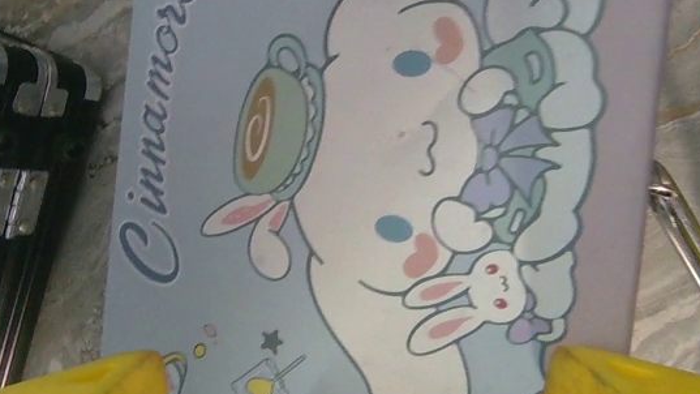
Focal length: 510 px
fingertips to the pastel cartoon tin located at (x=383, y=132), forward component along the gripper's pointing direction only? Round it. 0.03 meters or so.
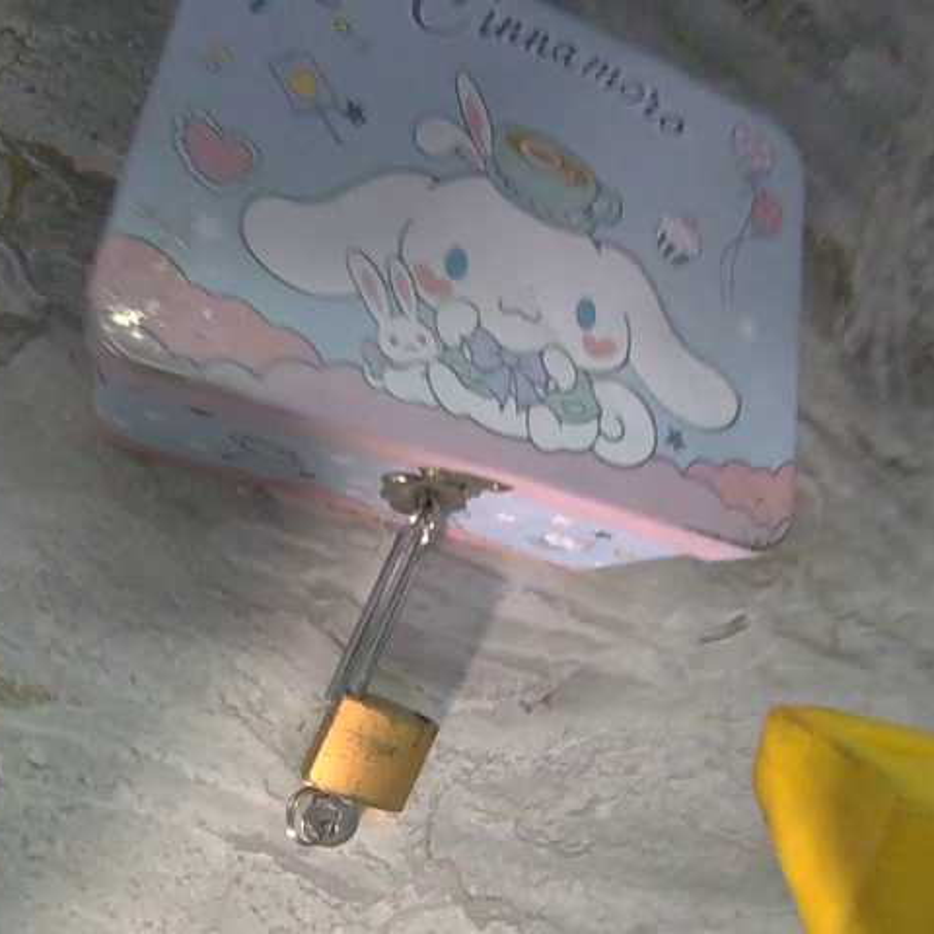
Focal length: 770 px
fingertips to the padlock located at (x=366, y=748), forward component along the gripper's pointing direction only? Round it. 0.08 meters or so.
